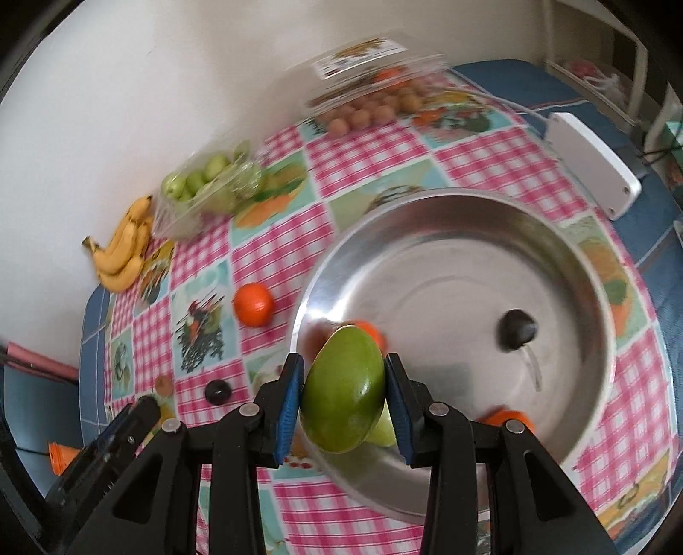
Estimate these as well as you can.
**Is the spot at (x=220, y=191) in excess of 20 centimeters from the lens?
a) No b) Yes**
b

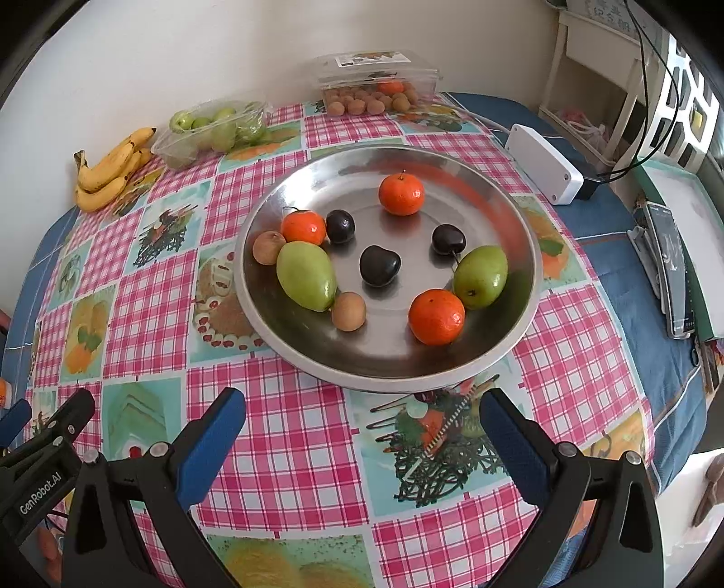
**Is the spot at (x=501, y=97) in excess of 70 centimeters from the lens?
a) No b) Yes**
a

